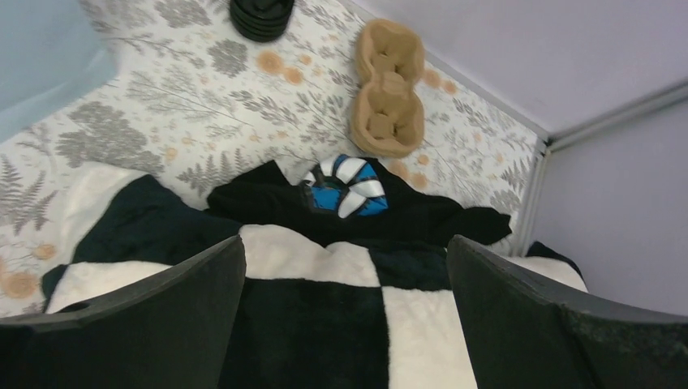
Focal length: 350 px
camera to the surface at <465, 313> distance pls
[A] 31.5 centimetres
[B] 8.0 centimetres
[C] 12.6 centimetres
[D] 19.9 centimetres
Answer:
C
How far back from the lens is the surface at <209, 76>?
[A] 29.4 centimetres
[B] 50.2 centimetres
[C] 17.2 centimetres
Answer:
B
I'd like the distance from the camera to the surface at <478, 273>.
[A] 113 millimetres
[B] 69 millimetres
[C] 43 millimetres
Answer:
A
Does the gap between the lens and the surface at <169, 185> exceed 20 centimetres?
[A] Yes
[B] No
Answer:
A
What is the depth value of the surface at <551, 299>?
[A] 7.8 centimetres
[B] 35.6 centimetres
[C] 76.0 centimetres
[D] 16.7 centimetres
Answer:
A
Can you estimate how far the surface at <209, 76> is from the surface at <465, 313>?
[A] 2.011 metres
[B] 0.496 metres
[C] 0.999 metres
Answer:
B
